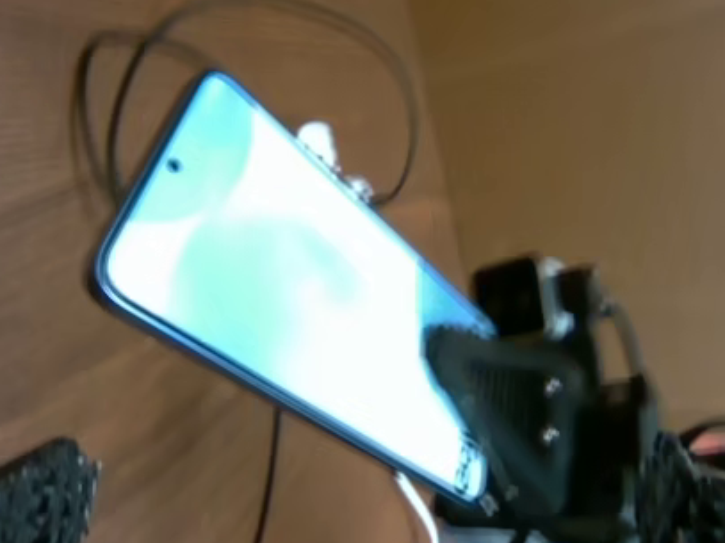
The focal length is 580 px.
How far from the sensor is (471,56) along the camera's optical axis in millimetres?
861

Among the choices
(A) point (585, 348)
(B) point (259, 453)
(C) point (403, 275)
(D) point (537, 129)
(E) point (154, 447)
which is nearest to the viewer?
(C) point (403, 275)

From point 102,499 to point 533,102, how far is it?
0.741 m

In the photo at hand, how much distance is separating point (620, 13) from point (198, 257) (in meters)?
0.804

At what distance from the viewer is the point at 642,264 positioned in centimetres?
83.2

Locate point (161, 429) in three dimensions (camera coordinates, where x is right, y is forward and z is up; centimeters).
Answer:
(-13.9, 40.3, -11.0)

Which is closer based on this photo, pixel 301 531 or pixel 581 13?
pixel 301 531

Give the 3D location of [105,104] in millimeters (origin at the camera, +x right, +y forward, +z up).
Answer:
(-172, 389, 113)

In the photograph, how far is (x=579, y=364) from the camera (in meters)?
0.260

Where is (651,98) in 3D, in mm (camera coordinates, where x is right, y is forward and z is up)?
(391, 768, 234)

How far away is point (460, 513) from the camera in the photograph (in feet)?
0.819

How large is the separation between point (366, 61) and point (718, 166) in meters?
0.486

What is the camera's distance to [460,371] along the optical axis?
204mm

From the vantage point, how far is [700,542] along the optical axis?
82 mm

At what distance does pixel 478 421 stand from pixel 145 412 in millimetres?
270

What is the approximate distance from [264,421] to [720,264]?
66.1 cm

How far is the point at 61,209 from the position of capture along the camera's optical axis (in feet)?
1.168

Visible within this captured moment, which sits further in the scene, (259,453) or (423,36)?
(423,36)

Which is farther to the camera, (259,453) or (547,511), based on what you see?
(259,453)

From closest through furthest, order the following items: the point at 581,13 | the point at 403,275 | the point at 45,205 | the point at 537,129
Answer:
1. the point at 403,275
2. the point at 45,205
3. the point at 581,13
4. the point at 537,129

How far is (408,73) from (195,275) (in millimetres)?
760

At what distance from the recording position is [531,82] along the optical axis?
832mm

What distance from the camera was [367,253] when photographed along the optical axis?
7.37 inches
